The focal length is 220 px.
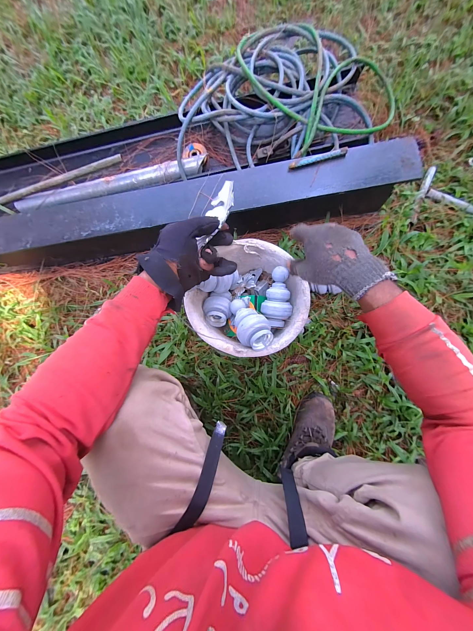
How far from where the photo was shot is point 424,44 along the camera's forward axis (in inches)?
25.31

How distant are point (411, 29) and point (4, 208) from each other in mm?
1400

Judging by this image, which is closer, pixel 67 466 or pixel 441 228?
pixel 67 466

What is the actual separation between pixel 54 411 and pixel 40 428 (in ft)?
0.051

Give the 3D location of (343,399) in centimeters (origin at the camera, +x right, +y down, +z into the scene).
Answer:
(30.4, 23.6, 61.7)

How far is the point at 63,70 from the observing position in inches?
31.25

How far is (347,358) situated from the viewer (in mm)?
618

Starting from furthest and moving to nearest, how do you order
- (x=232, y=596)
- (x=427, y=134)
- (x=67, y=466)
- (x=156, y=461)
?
(x=427, y=134)
(x=156, y=461)
(x=67, y=466)
(x=232, y=596)

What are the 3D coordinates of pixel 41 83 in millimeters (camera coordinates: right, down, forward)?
(-711, -844, 788)

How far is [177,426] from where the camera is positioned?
1.065ft

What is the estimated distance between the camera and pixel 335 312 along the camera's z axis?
0.617 metres

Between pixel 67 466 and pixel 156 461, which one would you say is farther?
pixel 156 461

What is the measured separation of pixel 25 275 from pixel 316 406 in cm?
101.2

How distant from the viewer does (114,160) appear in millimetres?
604

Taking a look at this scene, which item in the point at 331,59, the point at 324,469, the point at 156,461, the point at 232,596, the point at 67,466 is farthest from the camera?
the point at 331,59

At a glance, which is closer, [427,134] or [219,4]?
[427,134]

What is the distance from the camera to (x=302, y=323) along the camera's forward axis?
0.478m

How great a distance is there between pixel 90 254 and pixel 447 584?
36.62 inches

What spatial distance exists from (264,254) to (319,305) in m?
0.234

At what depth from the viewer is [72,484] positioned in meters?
0.223

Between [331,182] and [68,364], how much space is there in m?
0.564

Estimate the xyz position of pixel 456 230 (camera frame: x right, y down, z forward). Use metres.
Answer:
(0.634, -0.246, 0.625)

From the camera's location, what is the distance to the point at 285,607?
15.3 cm
